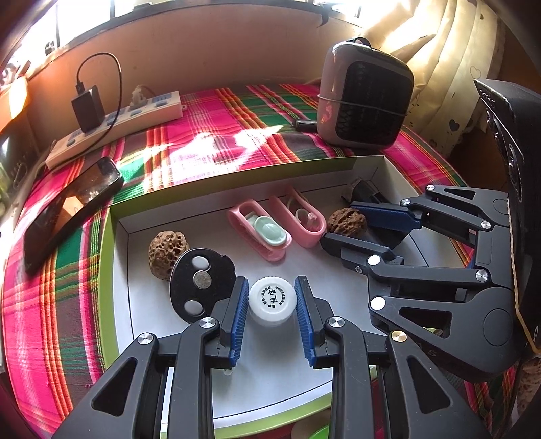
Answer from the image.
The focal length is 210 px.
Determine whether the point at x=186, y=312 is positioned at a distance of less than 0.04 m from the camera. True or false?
false
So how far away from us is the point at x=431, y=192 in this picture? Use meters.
0.117 m from the camera.
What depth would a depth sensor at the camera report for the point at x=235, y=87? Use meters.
About 0.344 m.
